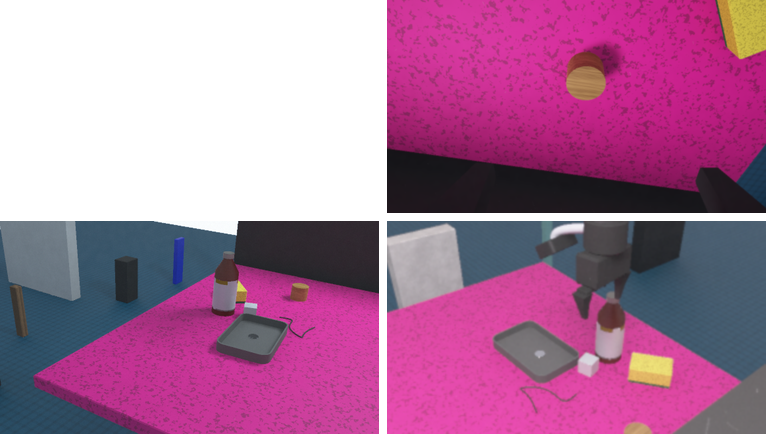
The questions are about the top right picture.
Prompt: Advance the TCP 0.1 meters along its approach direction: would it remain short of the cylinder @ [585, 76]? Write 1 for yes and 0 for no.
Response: 1

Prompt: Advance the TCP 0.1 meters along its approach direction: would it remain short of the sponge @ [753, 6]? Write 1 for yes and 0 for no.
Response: 1

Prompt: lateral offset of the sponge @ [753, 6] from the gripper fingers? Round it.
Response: Right: 0.19 meters

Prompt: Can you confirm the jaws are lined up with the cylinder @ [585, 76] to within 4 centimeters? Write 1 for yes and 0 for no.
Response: 0

